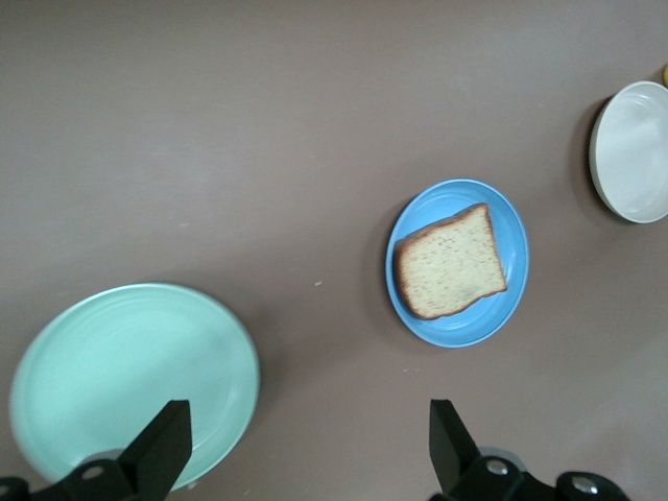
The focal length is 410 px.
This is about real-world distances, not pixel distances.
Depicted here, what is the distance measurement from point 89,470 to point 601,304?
0.671 meters

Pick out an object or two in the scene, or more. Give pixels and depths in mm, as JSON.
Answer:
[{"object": "slice", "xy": [451, 264], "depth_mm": 467}, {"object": "plate", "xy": [459, 199], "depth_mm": 488}]

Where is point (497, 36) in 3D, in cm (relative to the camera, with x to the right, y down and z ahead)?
(20.0, -27.4, 50.2)

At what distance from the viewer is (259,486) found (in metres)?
0.431

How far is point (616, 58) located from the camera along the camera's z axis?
0.575 metres

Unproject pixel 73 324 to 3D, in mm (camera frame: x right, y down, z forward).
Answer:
(-225, 59, 342)

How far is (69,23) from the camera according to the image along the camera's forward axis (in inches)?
13.65

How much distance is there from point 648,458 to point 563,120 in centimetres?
55.9

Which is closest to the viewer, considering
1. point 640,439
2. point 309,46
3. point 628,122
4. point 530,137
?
point 309,46

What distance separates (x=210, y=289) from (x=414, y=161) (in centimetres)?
26.9

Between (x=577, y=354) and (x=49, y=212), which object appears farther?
(x=577, y=354)

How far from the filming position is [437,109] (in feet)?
1.572

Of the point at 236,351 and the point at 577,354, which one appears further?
the point at 577,354

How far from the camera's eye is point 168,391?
0.384 m

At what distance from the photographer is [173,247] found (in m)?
0.387

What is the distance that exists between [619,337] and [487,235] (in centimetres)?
31.8

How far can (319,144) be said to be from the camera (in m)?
0.431

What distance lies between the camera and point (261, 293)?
16.51 inches
